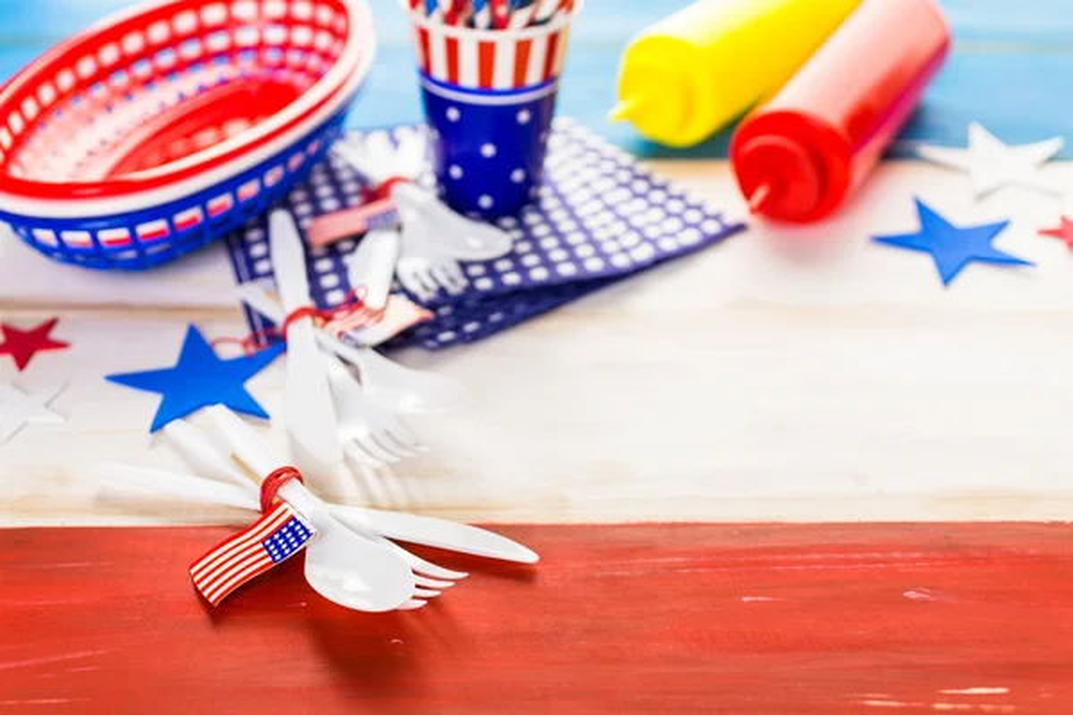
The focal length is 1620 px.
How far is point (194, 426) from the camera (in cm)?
59.8
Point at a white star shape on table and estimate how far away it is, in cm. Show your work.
Position in the image: (998, 161)
Edges: (918, 152), (1061, 188)
Apparent size = √((1061 − 918)² + (188 − 152)²) = 147 px
Actual size ≈ 6.8 cm
Depth = focal length × actual size ÷ apparent size = 1620 × 6.8 ÷ 147 = 74.9 cm
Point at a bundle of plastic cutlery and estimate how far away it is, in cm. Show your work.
Position in the image: (304, 524)
Edges: (101, 467), (533, 560)
Apparent size = √((533 − 101)² + (560 − 467)²) = 442 px
Actual size ≈ 15.0 cm
Depth = focal length × actual size ÷ apparent size = 1620 × 15.0 ÷ 442 = 55.0 cm
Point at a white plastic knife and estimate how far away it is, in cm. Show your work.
Position in the image: (344, 513)
Edges: (165, 435), (537, 560)
Apparent size = √((537 − 165)² + (560 − 435)²) = 392 px
Actual size ≈ 13.5 cm
Depth = focal length × actual size ÷ apparent size = 1620 × 13.5 ÷ 392 = 55.8 cm
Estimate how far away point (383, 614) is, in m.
0.538
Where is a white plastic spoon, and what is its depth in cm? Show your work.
Position in the image: (374, 367)
Edges: (238, 292), (458, 408)
Apparent size = √((458 − 238)² + (408 − 292)²) = 249 px
Actual size ≈ 9.3 cm
Depth = focal length × actual size ÷ apparent size = 1620 × 9.3 ÷ 249 = 60.5 cm
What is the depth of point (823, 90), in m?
0.683
